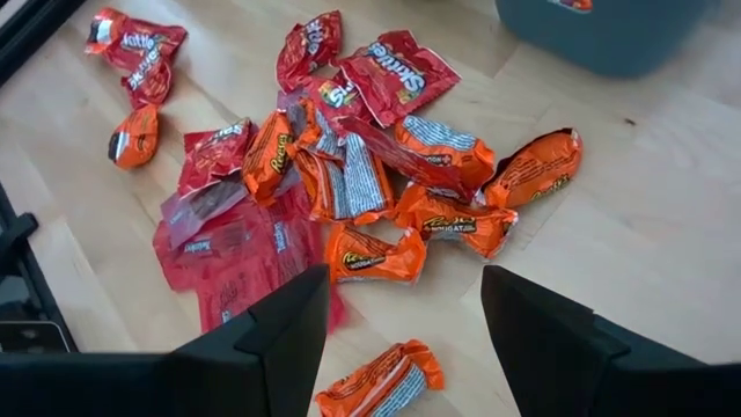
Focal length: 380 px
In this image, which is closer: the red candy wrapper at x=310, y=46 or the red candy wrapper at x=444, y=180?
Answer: red candy wrapper at x=444, y=180
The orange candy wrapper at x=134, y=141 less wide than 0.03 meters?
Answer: Nope.
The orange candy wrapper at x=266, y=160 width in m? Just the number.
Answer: 0.032
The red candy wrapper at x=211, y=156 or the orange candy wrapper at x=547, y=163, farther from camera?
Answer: red candy wrapper
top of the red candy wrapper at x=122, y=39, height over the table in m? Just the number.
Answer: 0.023
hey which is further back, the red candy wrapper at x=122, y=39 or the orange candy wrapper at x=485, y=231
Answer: red candy wrapper
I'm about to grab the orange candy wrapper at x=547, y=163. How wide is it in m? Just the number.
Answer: 0.031
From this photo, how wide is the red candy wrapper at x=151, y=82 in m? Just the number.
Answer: 0.056
